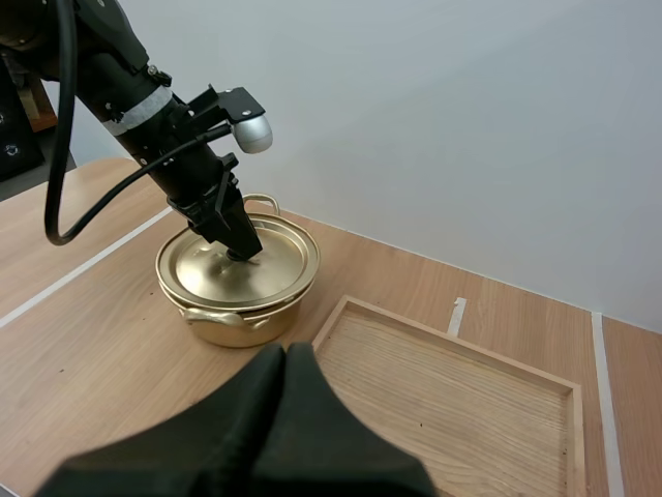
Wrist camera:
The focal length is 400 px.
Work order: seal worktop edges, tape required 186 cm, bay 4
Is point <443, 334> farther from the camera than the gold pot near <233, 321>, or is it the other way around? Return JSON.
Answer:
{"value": "point <443, 334>"}
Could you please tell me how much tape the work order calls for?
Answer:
186 cm
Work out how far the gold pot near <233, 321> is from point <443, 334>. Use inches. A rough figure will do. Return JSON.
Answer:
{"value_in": 9}
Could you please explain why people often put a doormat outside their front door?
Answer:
It lets people wipe dirt and moisture off their shoes before coming inside.
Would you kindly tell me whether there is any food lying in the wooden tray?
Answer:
No, the visible part of the wooden tray is empty.
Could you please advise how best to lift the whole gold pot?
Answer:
By both side handles, keeping it level
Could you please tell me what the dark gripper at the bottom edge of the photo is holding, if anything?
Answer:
Nothing that can be seen
